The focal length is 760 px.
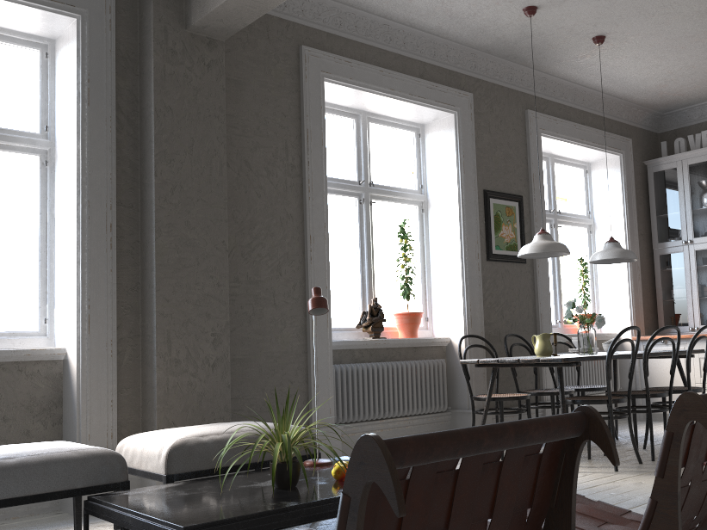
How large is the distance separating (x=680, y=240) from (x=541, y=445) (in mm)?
7237

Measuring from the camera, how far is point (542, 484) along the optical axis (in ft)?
4.32

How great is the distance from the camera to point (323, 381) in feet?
17.1

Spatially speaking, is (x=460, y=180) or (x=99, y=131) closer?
(x=99, y=131)

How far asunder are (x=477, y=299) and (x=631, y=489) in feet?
7.86

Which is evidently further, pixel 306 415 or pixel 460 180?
pixel 460 180

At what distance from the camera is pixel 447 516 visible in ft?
3.88

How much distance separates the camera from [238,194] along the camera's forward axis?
499cm

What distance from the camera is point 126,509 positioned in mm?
2757

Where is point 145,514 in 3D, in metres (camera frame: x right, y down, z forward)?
(-0.71, 0.85, 2.63)

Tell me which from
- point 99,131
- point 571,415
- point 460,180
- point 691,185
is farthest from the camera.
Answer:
point 691,185

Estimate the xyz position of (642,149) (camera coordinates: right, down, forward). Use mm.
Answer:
(3181, -1275, 8255)

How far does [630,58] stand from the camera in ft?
21.9

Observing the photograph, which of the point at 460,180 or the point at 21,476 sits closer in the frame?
the point at 21,476

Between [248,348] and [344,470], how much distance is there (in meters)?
1.93

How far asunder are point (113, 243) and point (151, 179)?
42cm

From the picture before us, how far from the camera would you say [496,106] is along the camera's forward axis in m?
6.74

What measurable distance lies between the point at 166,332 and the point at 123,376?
0.35m

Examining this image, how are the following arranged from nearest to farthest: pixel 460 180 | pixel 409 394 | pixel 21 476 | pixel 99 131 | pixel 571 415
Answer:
pixel 571 415
pixel 21 476
pixel 99 131
pixel 409 394
pixel 460 180

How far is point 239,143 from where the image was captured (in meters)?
5.04

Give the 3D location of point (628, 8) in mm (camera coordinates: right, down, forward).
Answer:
(2058, -1926, 5648)

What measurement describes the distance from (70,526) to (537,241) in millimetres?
3447

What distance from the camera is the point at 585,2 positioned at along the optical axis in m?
5.54
